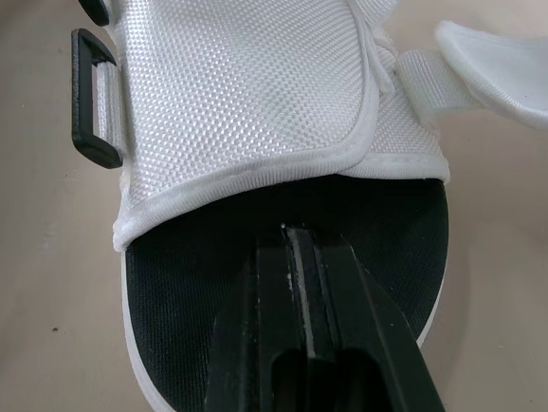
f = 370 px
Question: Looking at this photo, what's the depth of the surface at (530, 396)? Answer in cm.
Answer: 10.0

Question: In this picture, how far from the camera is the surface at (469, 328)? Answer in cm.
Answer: 10.8

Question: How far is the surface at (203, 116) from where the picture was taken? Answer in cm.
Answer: 8.7

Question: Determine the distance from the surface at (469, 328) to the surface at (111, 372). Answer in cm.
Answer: 10.0

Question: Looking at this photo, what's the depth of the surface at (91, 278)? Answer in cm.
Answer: 11.2

